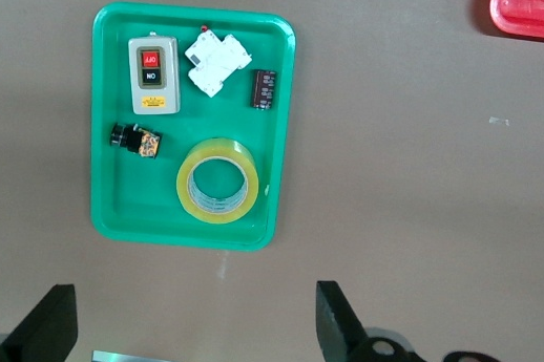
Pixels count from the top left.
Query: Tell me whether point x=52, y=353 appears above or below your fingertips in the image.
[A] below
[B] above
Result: A
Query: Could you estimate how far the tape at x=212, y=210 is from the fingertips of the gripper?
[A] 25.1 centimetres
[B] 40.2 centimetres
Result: B
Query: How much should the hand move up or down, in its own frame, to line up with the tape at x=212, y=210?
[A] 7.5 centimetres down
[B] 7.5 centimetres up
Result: A
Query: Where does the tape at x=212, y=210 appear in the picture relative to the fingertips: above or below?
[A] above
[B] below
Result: A
